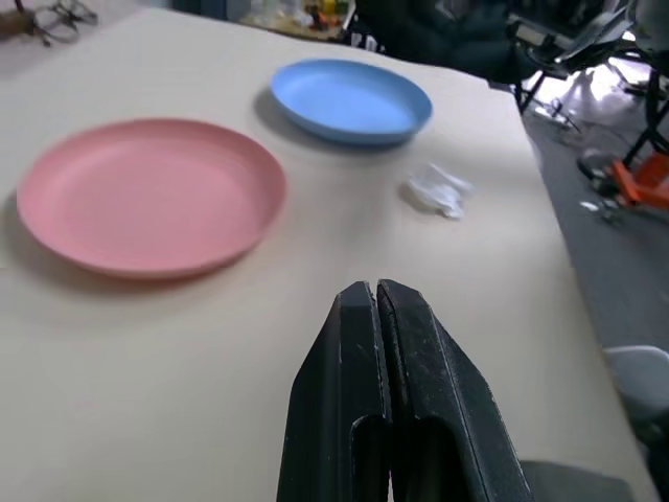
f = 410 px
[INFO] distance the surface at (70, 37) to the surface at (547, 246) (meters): 0.640
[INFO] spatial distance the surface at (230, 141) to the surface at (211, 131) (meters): 0.022
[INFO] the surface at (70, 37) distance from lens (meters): 0.541
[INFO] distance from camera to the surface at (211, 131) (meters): 0.381
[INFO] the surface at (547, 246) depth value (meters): 0.365
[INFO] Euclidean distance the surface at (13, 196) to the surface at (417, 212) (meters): 0.326
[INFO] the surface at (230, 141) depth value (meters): 0.378
